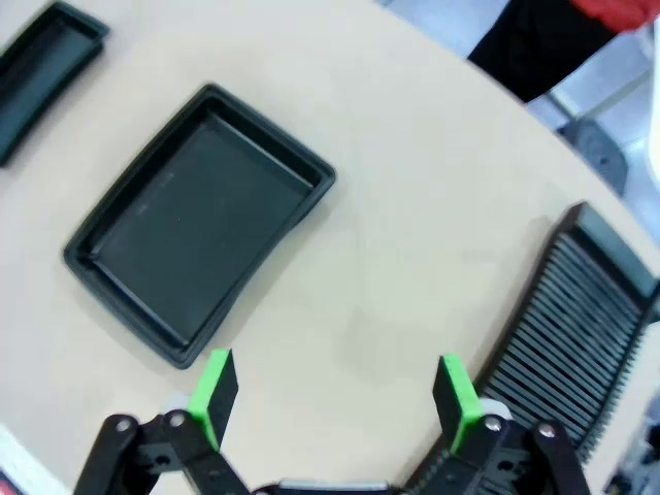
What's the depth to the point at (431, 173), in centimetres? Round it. 32 centimetres.
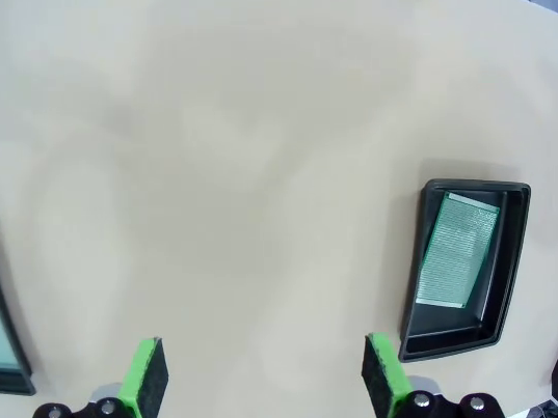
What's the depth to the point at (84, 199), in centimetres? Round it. 30 centimetres.
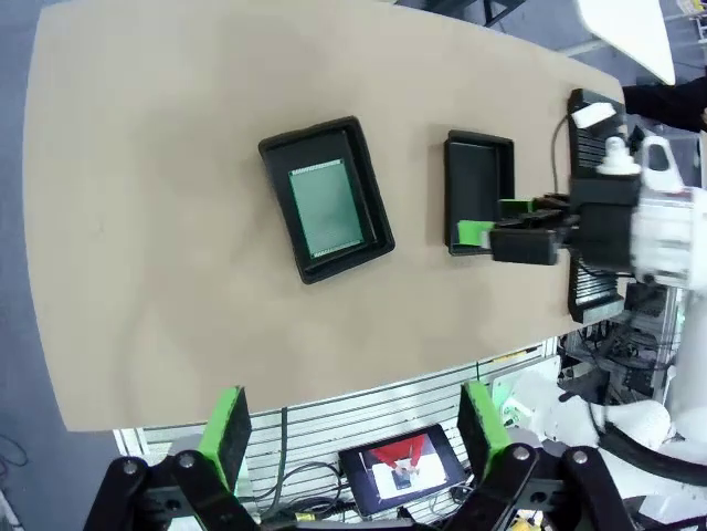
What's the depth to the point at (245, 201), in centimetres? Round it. 49 centimetres.
